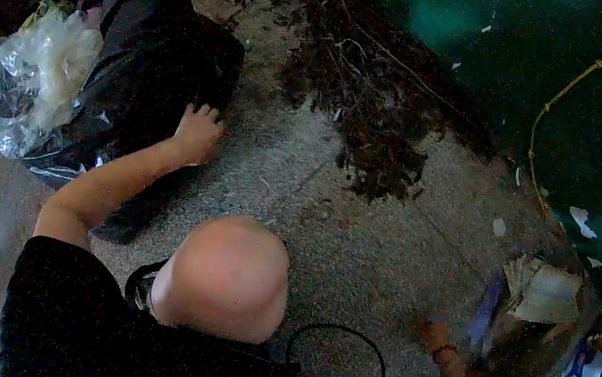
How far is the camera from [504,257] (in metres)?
0.55

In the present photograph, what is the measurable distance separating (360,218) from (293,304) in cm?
24.5

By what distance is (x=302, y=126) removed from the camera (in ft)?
2.10

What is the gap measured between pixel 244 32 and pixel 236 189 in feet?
1.44

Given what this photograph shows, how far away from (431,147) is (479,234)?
0.25m

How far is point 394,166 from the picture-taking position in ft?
2.04

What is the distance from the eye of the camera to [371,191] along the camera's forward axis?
0.61m

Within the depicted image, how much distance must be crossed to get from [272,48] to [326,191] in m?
0.40

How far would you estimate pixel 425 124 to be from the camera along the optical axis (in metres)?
0.62

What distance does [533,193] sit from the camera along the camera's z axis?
56.5cm

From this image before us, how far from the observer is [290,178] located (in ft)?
2.04

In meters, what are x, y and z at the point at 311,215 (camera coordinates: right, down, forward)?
(0.023, 0.059, 0.614)

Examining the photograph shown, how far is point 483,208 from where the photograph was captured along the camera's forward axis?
1.925 feet

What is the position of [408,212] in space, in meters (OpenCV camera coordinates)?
(0.245, 0.056, 0.610)

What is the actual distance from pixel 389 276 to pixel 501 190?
37.2cm

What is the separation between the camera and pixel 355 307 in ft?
1.89

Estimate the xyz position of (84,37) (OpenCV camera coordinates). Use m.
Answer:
(-0.355, -0.233, 0.299)
